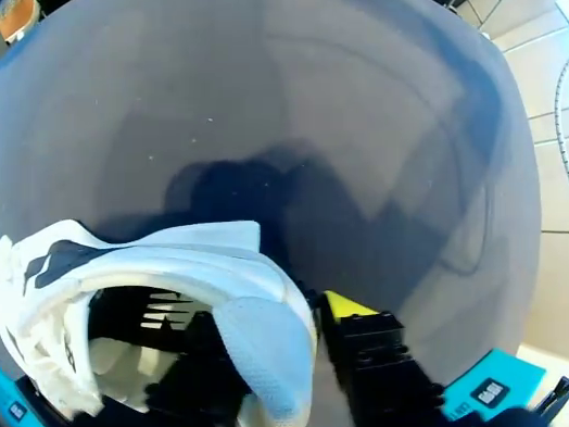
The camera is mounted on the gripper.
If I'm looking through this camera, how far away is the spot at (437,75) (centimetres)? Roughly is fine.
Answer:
19 centimetres, roughly.
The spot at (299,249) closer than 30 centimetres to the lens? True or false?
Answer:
true
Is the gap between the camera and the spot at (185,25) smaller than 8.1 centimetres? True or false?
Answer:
false
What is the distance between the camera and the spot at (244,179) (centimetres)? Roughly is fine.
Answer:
About 16 centimetres.
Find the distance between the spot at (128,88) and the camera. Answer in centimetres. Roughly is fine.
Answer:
It's roughly 14 centimetres from the lens.
